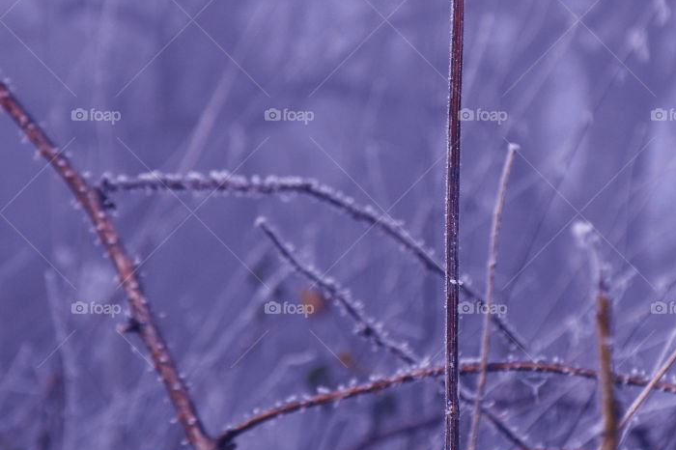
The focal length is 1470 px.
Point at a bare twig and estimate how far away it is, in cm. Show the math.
Position in the image: (301, 189)
Edges: (101, 178), (524, 345)
Apparent size = √((524 − 101)² + (345 − 178)²) = 455 px
Actual size ≈ 15.0 cm
Depth = focal length × actual size ÷ apparent size = 1470 × 15.0 ÷ 455 = 48.5 cm
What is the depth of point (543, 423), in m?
0.656
